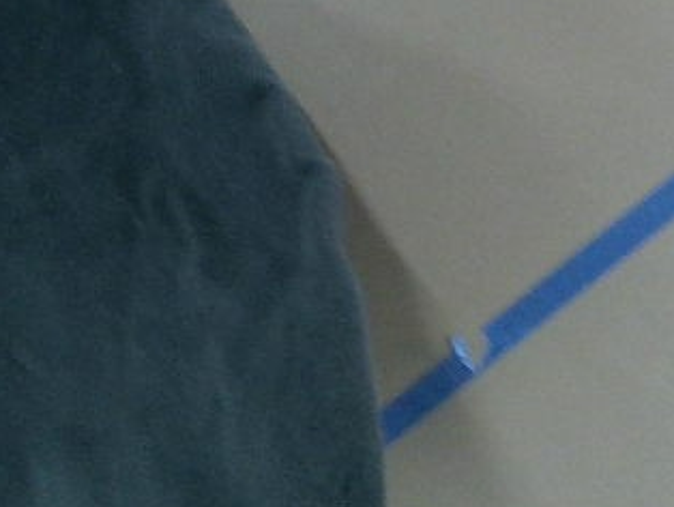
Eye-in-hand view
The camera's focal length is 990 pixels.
pixel (33,209) distance to camera (cm): 29.4
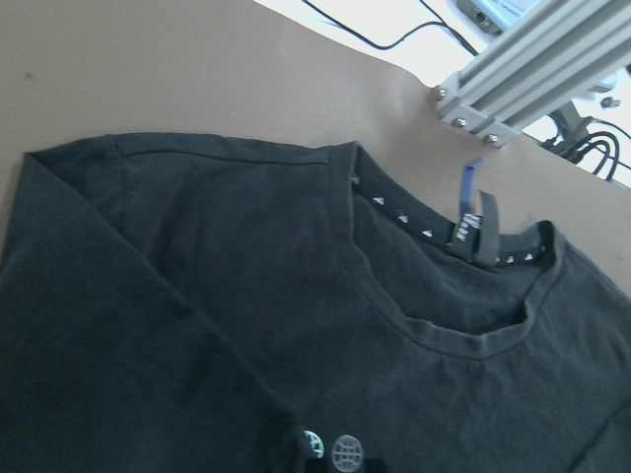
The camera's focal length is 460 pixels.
pixel (573,384) distance to camera (cm): 32.5
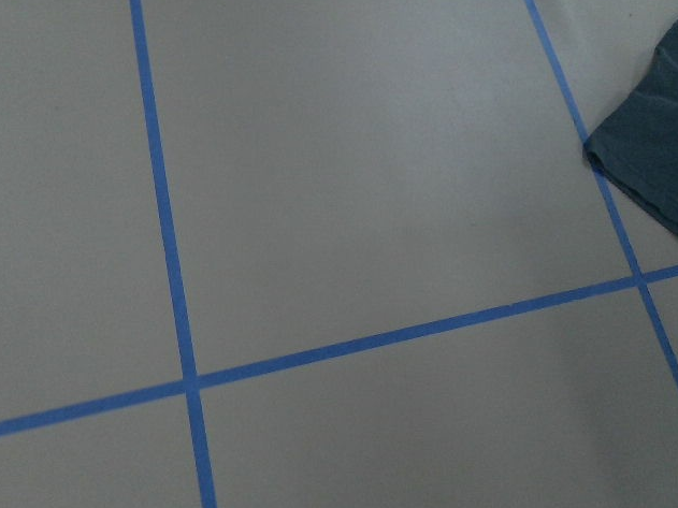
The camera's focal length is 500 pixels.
pixel (240,114) distance to camera (cm): 44.1
